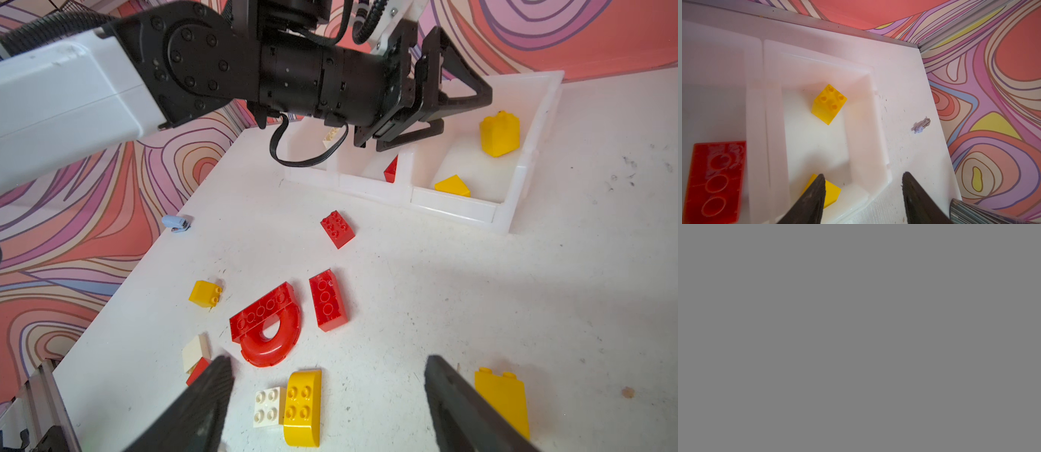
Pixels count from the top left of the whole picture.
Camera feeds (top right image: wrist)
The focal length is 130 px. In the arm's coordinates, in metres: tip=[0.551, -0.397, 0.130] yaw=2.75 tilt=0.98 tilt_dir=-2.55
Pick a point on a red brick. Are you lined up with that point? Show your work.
Red brick: pixel (715, 180)
Where the gripper would land, going straight down: (815, 168)
Gap right in the picture ≈ -0.088 m
Gap up in the picture ≈ -0.001 m
Picture right, in the arm's axes = (cos(yaw), sin(yaw)) = (cos(2.75), sin(2.75)) = (-0.924, 0.382)
Picture up, in the arm's axes = (-sin(yaw), cos(yaw)) = (-0.382, -0.924)
Move = gap right * picture right + gap up * picture up = -0.088 * (-0.924, 0.382) + (-0.001) * (-0.382, -0.924) = (0.082, -0.033) m
Goal = tip + move = (0.551, -0.397) + (0.082, -0.033) = (0.633, -0.430) m
Length of the move = sqrt(0.082^2 + (-0.033)^2) = 0.088 m
Lined up (within 0.02 m)? 0.088 >= 0.02, so no
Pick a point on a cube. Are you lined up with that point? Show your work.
Cube: pixel (828, 103)
Where the gripper would land, going straight down: (815, 168)
Gap right in the picture ≈ -0.002 m
Gap up in the picture ≈ 0.076 m
Picture right, in the arm's axes = (cos(yaw), sin(yaw)) = (cos(2.75), sin(2.75)) = (-0.924, 0.382)
Picture up, in the arm's axes = (-sin(yaw), cos(yaw)) = (-0.382, -0.924)
Move = gap right * picture right + gap up * picture up = -0.002 * (-0.924, 0.382) + 0.076 * (-0.382, -0.924) = (-0.027, -0.071) m
Goal = tip + move = (0.551, -0.397) + (-0.027, -0.071) = (0.524, -0.468) m
Length of the move = sqrt((-0.027)^2 + (-0.071)^2) = 0.076 m
Lined up (within 0.02 m)? 0.076 >= 0.02, so no
